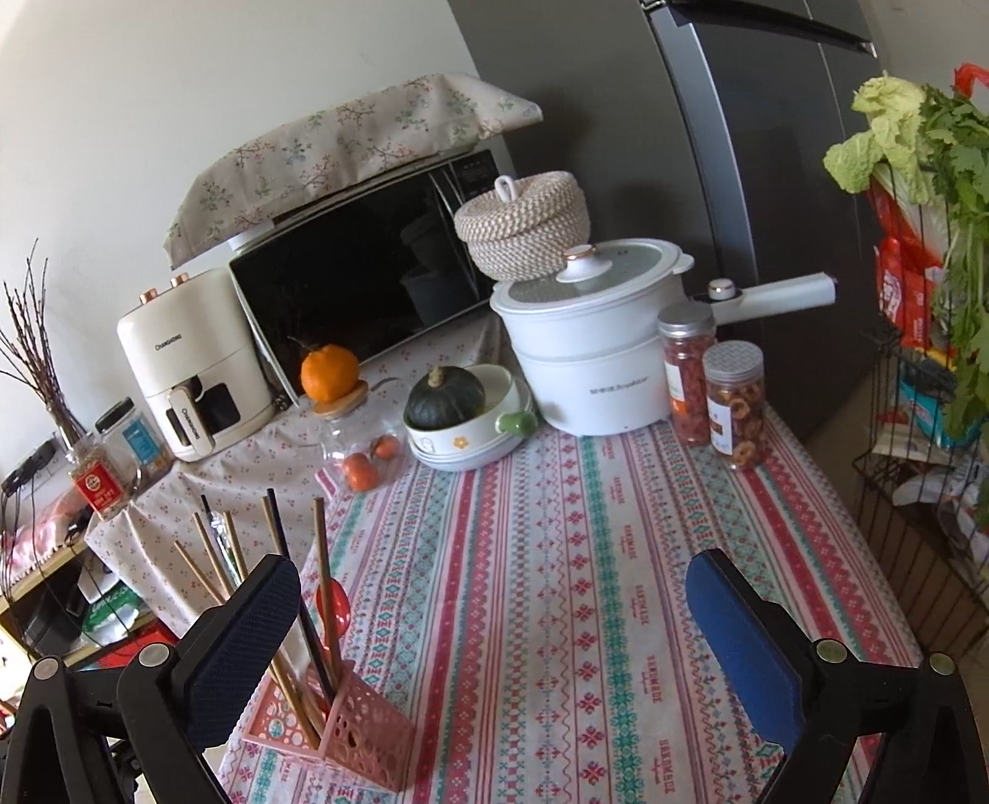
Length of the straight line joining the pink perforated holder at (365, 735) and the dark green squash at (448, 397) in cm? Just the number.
40.0
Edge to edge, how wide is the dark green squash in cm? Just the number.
10.0
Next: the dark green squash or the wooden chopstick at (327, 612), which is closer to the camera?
wooden chopstick
